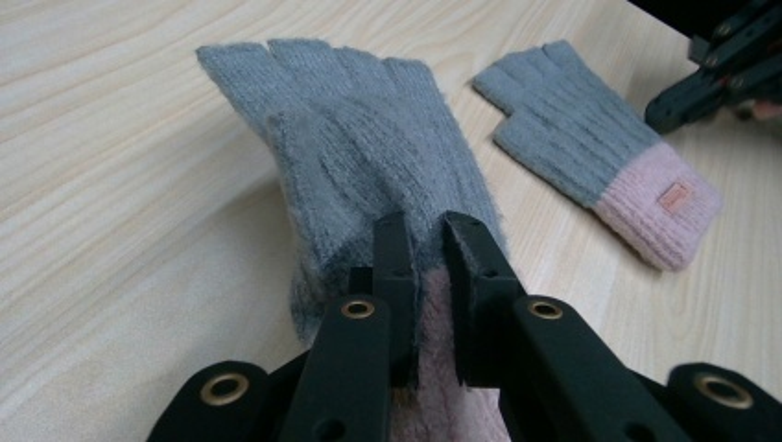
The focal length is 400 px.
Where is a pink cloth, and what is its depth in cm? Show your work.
Location: (659, 205)
Opposite edges: (622, 170), (698, 242)
Size in the image = √((698 - 622)² + (242 - 170)²) = 105 px
Actual size ≈ 5.3 cm
Distance = focal length × actual size / size in the image = 400 × 5.3 / 105 = 20.2 cm
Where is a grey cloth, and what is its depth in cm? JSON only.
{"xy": [574, 133], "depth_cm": 22.8}
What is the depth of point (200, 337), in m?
0.135
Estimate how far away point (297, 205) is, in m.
0.107
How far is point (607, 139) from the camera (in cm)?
23.0
